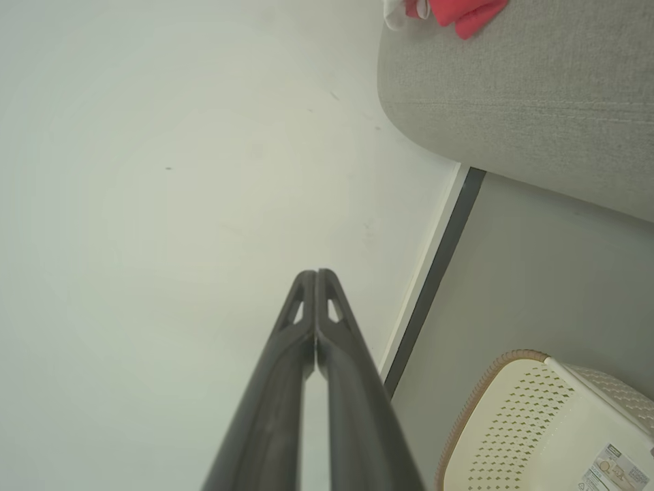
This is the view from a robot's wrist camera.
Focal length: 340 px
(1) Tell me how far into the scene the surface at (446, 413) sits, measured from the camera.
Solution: 64.7 centimeters
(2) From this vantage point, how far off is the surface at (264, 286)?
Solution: 69.5 centimeters
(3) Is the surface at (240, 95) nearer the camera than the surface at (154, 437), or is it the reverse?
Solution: the surface at (240, 95)
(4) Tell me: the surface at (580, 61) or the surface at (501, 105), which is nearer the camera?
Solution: the surface at (580, 61)
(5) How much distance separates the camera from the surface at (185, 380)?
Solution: 72.7 centimeters
